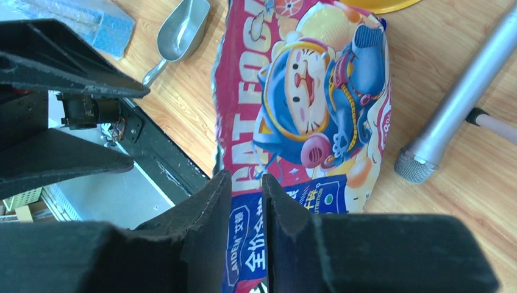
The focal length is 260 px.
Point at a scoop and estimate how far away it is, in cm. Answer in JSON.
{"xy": [181, 30], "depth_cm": 52.4}
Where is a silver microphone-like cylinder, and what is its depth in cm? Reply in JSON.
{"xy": [417, 164], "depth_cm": 32.5}
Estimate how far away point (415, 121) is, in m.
0.359
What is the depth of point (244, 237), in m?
0.235
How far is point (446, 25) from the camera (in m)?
0.328
